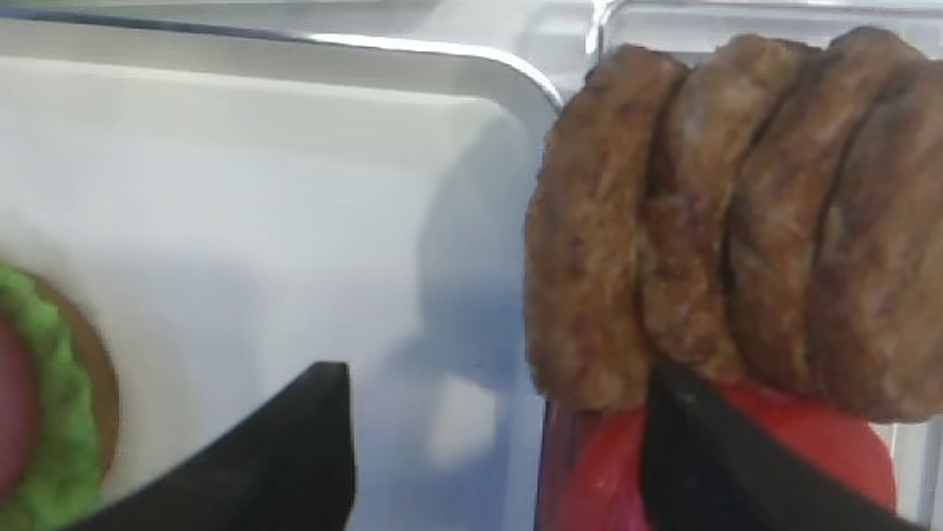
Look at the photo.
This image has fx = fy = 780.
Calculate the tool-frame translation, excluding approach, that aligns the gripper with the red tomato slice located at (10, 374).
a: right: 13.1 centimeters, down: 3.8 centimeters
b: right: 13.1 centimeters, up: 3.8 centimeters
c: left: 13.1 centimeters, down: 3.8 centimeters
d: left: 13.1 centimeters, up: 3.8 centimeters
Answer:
c
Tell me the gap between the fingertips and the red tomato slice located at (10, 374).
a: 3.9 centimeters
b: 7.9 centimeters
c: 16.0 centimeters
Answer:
c
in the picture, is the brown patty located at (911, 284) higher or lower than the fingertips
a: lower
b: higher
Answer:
b
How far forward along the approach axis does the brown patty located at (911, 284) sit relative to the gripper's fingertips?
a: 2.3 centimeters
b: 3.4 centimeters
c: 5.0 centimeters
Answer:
c
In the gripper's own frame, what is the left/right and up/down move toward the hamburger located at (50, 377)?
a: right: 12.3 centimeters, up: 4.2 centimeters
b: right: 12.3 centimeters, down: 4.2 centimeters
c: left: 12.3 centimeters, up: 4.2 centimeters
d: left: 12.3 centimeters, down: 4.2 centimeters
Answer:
d
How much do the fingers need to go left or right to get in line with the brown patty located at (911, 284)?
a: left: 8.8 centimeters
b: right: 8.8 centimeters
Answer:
b
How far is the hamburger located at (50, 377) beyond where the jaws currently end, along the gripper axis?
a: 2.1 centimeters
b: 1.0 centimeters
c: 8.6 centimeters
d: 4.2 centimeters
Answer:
c
